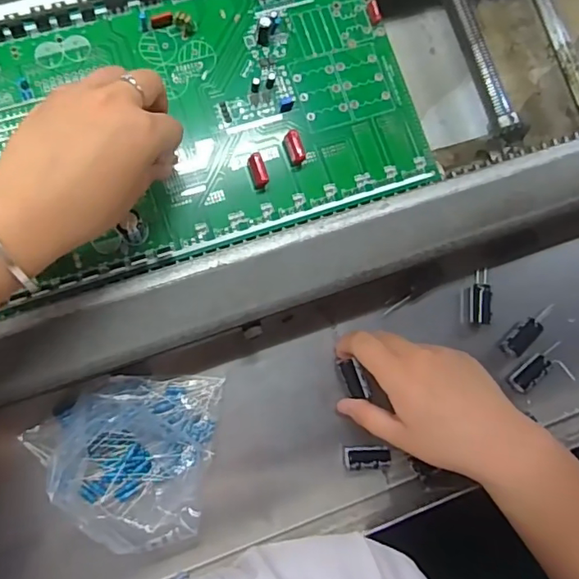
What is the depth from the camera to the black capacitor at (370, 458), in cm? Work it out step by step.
Edges: (343, 459), (391, 458)
Physical size across the view ≈ 3.5 cm
Size in pixels = √((391 - 343)² + (459 - 458)²) = 48 px
Focal length ≈ 540 px
Distance from the camera = focal length × physical size / size in pixels = 540 × 3.5 / 48 = 39.4 cm
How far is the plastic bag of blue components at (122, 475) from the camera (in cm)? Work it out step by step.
Edges: (20, 439), (214, 439)
Physical size across the view ≈ 13.2 cm
Size in pixels = 214 - 20 = 194 px
Distance from the camera = focal length × physical size / size in pixels = 540 × 13.2 / 194 = 36.7 cm
